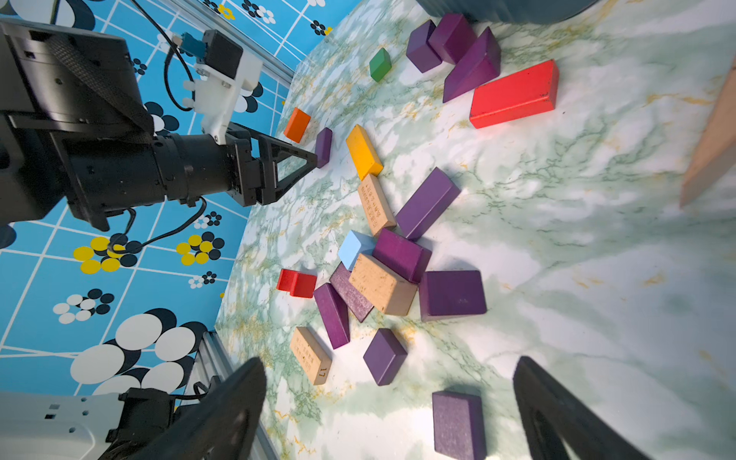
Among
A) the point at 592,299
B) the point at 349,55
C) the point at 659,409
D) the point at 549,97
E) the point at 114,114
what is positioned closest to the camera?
the point at 659,409

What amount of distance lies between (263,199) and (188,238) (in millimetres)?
483

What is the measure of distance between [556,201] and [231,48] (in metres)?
0.300

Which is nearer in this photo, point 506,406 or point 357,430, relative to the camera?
point 506,406

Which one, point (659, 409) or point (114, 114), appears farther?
point (114, 114)

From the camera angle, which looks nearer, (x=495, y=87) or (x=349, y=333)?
(x=495, y=87)

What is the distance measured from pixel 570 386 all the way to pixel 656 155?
0.408ft

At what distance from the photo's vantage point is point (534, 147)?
0.608 ft

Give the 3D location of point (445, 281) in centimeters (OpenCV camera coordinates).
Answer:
(4.5, 3.8, 18.5)

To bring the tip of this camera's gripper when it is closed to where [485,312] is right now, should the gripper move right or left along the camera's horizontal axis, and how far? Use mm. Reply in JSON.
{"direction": "right", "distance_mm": 70}

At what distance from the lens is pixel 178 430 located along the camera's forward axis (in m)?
0.063

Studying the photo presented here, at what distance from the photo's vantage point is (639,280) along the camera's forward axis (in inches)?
5.10

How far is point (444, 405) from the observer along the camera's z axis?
16.6 cm

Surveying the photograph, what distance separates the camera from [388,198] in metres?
0.283

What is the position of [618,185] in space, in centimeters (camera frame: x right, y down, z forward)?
(13.3, -2.1, 14.6)

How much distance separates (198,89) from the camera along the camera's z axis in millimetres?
248

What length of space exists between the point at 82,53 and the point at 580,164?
331mm

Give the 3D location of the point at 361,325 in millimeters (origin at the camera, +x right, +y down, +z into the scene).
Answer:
(-21, 94, 259)

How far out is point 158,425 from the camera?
374 millimetres

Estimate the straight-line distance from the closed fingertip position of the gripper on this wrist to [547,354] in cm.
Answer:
10.9

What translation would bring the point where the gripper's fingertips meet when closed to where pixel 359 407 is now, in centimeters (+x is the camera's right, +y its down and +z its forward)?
(-2.1, 10.3, 13.7)

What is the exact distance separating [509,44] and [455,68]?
47mm

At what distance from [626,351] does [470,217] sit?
114 millimetres

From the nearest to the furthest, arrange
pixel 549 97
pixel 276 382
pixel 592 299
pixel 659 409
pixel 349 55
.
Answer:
1. pixel 659 409
2. pixel 592 299
3. pixel 549 97
4. pixel 276 382
5. pixel 349 55

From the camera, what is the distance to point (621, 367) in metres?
0.125

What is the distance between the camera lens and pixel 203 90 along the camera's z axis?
248 millimetres

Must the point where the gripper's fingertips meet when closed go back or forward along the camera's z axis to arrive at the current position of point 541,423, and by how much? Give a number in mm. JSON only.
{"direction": "back", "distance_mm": 18}
